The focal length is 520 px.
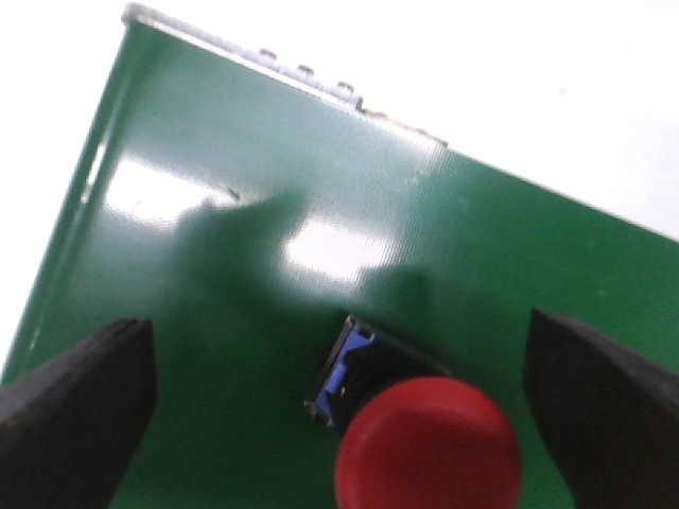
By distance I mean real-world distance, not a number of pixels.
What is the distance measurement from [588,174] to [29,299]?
0.246 metres

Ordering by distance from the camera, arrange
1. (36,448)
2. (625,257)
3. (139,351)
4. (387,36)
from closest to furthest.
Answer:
(36,448) < (139,351) < (625,257) < (387,36)

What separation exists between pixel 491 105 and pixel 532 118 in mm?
22

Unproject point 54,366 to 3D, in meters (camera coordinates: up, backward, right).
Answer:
(-0.020, -0.078, -0.042)

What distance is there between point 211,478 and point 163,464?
16mm

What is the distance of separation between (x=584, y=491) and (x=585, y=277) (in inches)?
4.60

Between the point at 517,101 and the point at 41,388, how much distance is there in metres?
0.239

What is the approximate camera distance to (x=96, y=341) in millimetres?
87

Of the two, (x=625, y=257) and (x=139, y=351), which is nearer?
(x=139, y=351)

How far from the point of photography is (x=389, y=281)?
6.97 inches

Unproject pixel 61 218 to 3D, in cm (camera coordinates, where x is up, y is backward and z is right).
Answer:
(0.4, -16.4, -8.7)

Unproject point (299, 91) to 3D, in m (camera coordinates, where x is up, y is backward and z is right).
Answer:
(0.045, -0.170, -0.013)

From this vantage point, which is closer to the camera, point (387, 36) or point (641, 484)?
point (641, 484)

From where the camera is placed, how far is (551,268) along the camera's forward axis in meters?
0.185

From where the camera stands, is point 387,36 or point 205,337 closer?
point 205,337

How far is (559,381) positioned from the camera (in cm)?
9.3

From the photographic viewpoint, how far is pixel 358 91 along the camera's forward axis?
0.243 meters

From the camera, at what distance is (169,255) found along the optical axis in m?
0.166

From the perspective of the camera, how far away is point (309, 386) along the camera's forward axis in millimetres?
173

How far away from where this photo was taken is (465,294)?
181 millimetres

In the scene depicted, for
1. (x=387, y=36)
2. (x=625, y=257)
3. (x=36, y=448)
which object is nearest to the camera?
(x=36, y=448)

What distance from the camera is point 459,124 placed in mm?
251

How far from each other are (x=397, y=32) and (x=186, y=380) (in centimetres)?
17.8
